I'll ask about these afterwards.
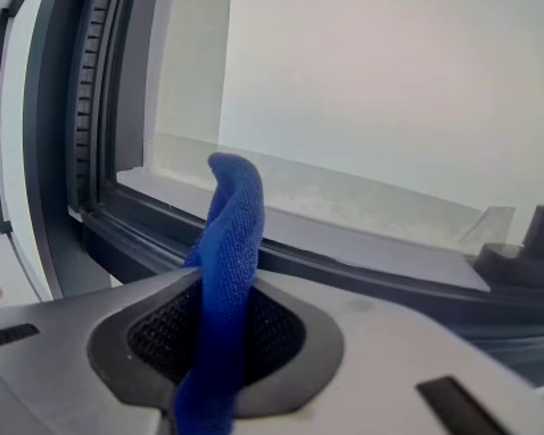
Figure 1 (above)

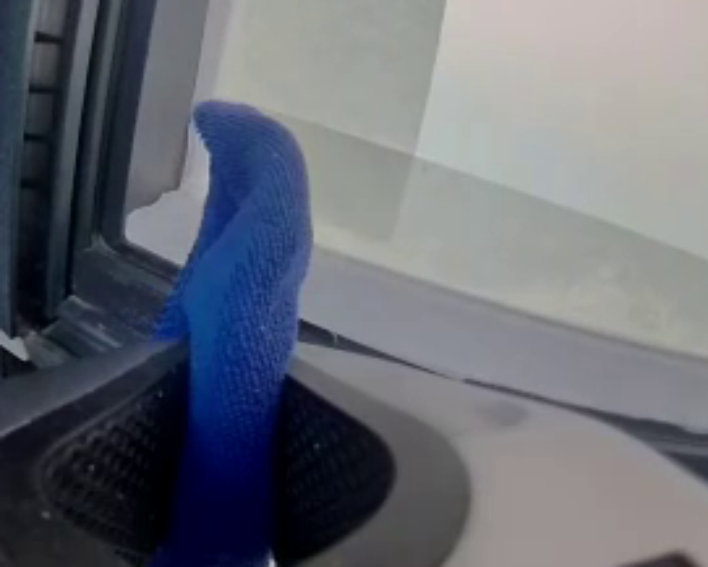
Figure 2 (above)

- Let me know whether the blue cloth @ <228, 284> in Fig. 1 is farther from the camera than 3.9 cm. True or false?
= True.
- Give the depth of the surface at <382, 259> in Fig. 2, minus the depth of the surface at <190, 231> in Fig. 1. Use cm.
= 3.1
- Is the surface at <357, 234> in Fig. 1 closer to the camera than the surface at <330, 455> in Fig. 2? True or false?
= False.
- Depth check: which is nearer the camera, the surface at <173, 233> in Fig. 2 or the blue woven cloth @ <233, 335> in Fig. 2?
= blue woven cloth @ <233, 335> in Fig. 2
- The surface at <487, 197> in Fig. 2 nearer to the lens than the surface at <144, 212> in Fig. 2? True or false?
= False.
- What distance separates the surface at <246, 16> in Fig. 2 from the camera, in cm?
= 12.6
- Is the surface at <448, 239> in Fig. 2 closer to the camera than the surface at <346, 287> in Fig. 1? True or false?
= False.
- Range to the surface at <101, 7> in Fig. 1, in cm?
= 7.1
